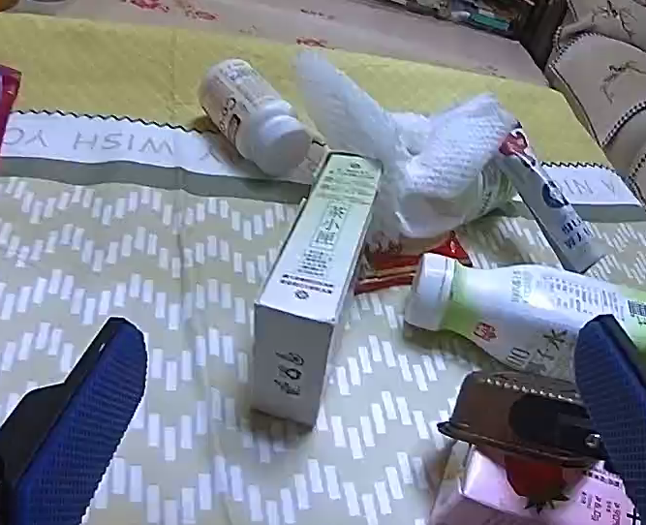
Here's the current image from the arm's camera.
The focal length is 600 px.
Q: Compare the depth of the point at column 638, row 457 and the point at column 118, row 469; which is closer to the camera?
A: The point at column 638, row 457
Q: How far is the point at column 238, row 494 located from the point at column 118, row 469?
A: ~0.051 meters
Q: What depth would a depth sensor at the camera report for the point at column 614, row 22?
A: ~1.927 meters
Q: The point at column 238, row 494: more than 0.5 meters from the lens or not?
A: No
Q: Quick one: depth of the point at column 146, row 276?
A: ~0.309 meters
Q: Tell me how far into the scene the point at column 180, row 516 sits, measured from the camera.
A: ~0.225 meters
